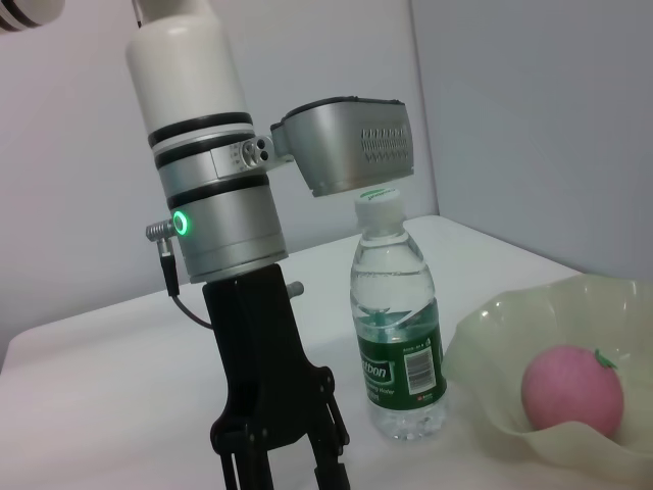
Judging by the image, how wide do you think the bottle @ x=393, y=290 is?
2.3 inches
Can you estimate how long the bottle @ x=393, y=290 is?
7.0 inches
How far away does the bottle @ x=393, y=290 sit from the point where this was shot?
16.0 inches
